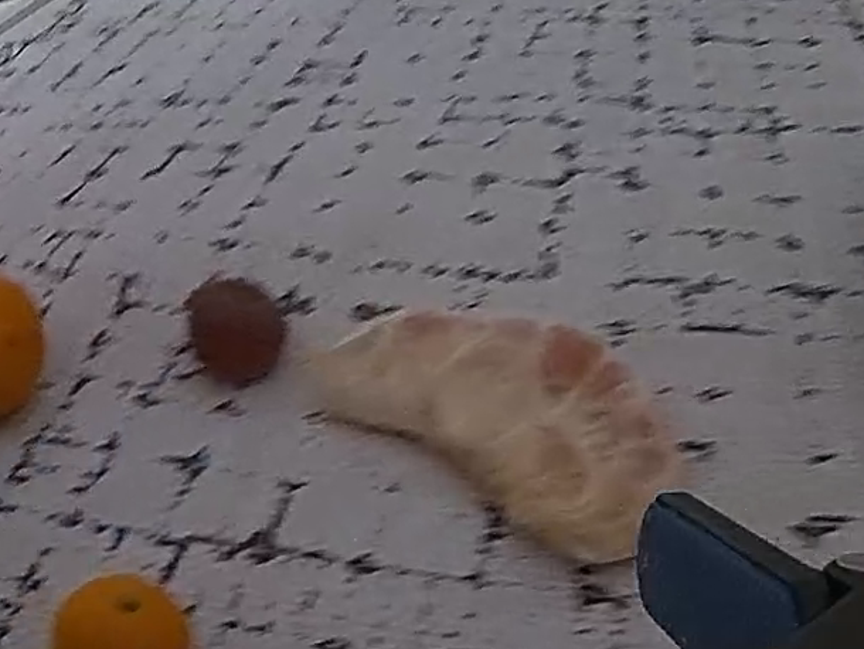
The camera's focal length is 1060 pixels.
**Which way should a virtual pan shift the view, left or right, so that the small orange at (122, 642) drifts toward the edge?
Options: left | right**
right

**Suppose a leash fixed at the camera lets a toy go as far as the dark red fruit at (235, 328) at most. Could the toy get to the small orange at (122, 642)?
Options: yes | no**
yes

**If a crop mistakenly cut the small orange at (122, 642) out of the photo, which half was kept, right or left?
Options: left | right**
right

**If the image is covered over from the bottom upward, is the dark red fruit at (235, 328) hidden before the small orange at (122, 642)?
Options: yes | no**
no

